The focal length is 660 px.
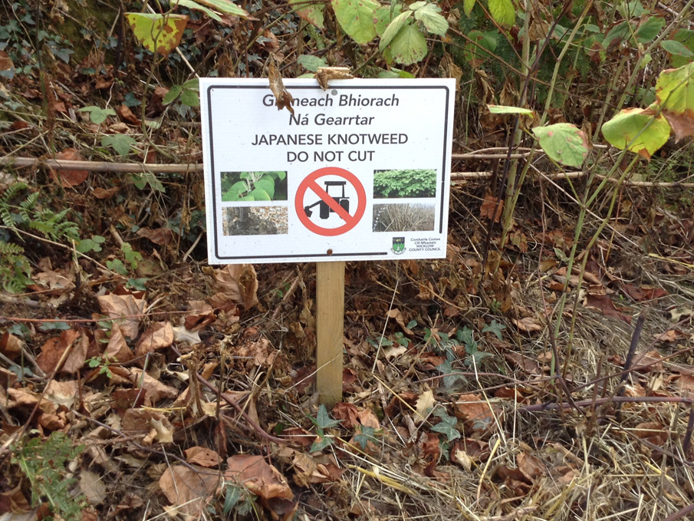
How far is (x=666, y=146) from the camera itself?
426cm

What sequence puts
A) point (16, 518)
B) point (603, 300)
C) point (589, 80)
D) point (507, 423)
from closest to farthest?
point (16, 518), point (507, 423), point (603, 300), point (589, 80)

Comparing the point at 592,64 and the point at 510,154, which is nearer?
the point at 510,154

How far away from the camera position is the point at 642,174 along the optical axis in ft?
12.9

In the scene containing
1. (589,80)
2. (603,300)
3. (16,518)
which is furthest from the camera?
(589,80)

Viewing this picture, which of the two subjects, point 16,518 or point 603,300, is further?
point 603,300

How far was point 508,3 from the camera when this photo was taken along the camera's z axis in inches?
107

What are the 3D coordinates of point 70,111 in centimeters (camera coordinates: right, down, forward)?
(-138, -74, 338)

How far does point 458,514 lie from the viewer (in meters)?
2.18

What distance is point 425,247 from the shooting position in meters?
2.40

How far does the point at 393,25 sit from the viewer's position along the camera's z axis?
2.32 metres

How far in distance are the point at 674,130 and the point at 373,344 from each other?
4.81 ft

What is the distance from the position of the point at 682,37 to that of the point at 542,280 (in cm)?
131

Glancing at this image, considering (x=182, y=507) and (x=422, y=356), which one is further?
(x=422, y=356)

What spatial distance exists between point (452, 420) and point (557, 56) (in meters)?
1.94

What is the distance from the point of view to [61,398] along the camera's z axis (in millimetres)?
2233

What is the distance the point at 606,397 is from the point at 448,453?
25.9 inches

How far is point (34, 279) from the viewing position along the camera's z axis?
8.70 ft

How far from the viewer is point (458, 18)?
319cm

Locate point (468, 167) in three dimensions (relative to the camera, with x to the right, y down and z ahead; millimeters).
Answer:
(648, -491, 3504)

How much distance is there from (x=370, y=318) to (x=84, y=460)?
1320 mm

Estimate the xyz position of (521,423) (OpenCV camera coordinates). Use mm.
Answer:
(678, 630, 2540)

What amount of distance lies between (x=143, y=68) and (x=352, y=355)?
2.13 metres
